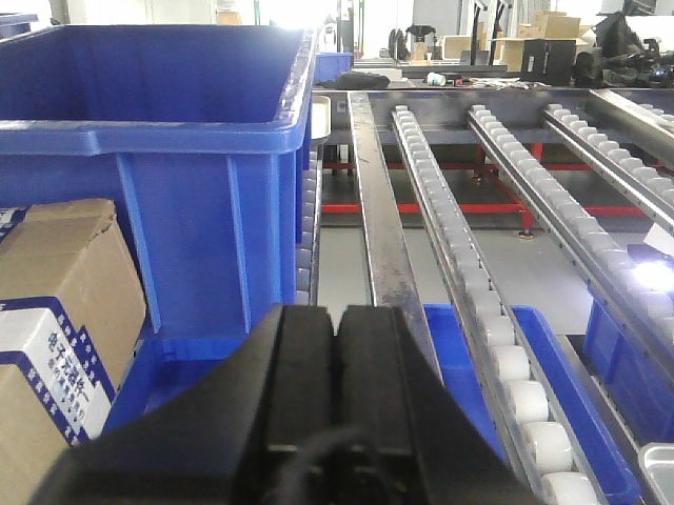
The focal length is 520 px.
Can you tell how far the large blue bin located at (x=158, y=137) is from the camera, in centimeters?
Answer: It's about 28.0 centimeters away.
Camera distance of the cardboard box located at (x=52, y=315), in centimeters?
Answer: Roughly 25.5 centimeters.
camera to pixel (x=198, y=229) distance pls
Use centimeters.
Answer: About 32.9 centimeters.
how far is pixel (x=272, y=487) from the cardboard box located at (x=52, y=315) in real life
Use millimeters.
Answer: Roughly 225 millimeters in a straight line.
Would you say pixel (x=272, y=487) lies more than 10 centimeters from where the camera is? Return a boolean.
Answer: false
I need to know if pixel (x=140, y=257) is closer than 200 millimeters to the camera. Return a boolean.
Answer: false
